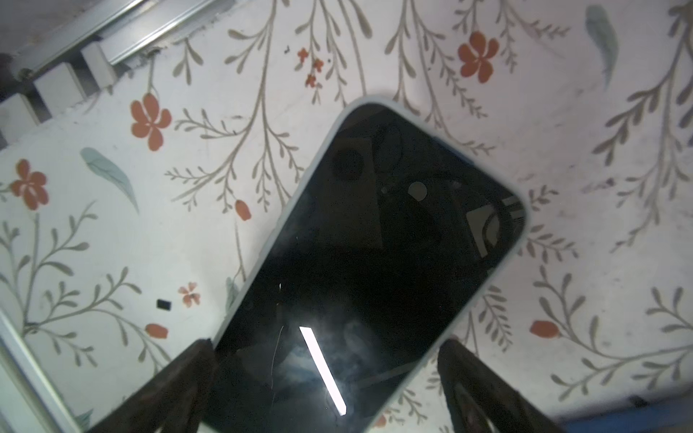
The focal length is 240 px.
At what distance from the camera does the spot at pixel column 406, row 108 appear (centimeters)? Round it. Approximately 9cm.
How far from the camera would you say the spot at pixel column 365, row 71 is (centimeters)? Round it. Approximately 9cm.
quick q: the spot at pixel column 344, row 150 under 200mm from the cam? Yep.
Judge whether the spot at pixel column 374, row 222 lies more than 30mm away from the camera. Yep.
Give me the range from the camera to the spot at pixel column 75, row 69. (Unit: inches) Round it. Approximately 4in.
